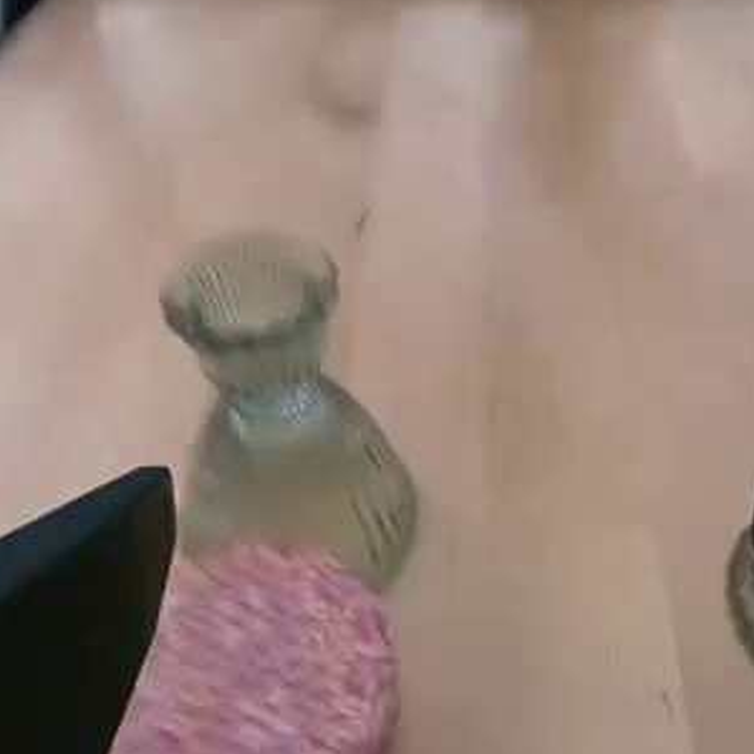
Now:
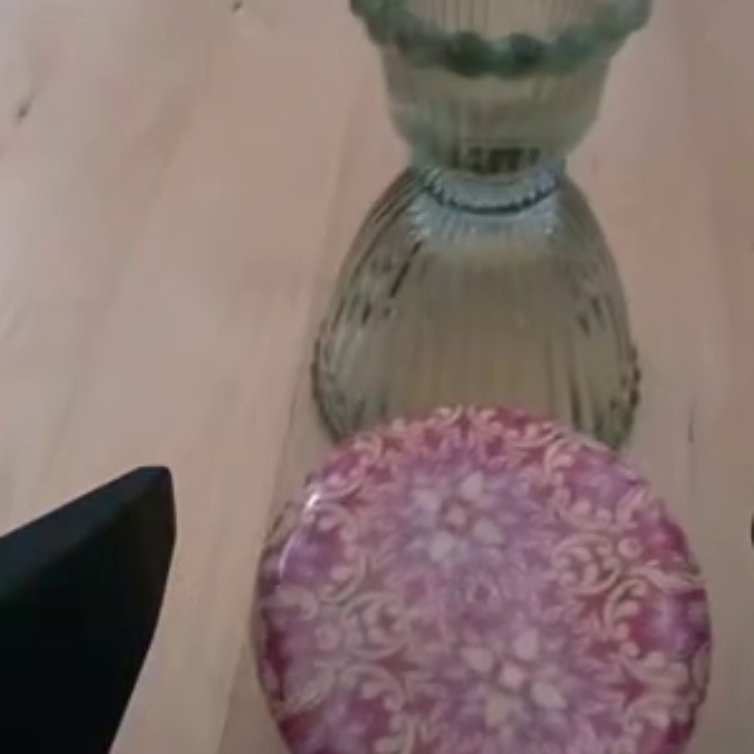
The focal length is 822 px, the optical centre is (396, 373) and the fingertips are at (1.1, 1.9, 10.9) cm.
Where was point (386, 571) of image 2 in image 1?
[193, 652]
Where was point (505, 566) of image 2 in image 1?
[267, 645]
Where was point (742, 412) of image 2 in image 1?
[495, 534]
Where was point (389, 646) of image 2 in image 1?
[188, 699]
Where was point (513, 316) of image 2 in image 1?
[300, 480]
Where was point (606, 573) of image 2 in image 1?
[331, 647]
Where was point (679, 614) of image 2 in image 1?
[373, 671]
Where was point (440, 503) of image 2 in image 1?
[231, 607]
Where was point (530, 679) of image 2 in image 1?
[274, 716]
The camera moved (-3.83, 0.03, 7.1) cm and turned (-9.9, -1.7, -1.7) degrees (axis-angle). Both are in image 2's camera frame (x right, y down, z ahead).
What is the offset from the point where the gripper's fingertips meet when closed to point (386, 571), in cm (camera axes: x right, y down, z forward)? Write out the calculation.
Match in image 1: (193, 652)
Lens distortion: small
Corrected for the turn = (193, 652) rotated by (9.9, 1.7, 1.7) degrees = (221, 494)
Parallax in x = 221 - 386 = -165 px
Pixels from centre = 221 - 396 = -175 px
Depth = (focal length * move right - pixels from centre * move ahead) / parallax = (822 * (-3.83) - (-175) * 7.1) / (-165) = (-3148.26 - (-1242.5)) / (-165) = -1905.76 / (-165) = 11.6 cm
Right of the camera = (x - centre x) * depth / focal length = (386 - 396) * 11.6 / 822 = -0.1 cm
Down from the camera = (y - centre y) * depth / focal length = (571 - 373) * 11.6 / 822 = 2.8 cm
From the fingertips = (right, down, depth) - fingertips = (-0.1, 2.8, 11.6) - (1.1, 1.9, 10.9) = (-1.2, 0.9, 0.7) cm
If I closed now, would that point be between the fingertips? maybe
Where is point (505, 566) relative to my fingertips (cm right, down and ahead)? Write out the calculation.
Match in image 1: (267, 645)
Lens distortion: small
Corrected for the turn = (267, 645) rotated by (9.9, 1.7, 1.7) degrees = (291, 490)
Parallax in x = 291 - 505 = -214 px
Pixels from centre = 291 - 396 = -105 px
Depth = (focal length * move right - pixels from centre * move ahead) / parallax = (822 * (-3.83) - (-105) * 7.1) / (-214) = (-3148.26 - (-745.5)) / (-214) = -2402.76 / (-214) = 11.2 cm
Right of the camera = (x - centre x) * depth / focal length = (505 - 396) * 11.2 / 822 = 1.5 cm
Down from the camera = (y - centre y) * depth / focal length = (566 - 373) * 11.2 / 822 = 2.6 cm
From the fingertips = (right, down, depth) - fingertips = (1.5, 2.6, 11.2) - (1.1, 1.9, 10.9) = (0.4, 0.7, 0.3) cm
If I closed now, would that point be between the fingertips? yes
